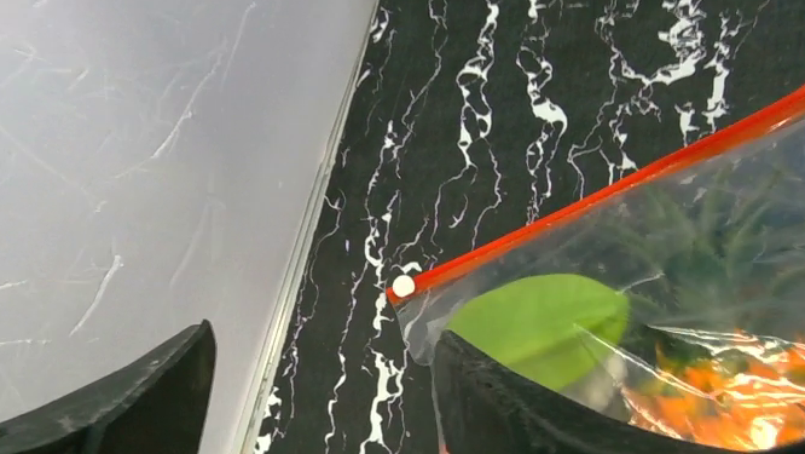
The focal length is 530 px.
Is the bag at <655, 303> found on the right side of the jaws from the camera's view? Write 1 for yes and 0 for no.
1
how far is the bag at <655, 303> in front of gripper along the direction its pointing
Roughly 8.2 cm ahead of the tips.
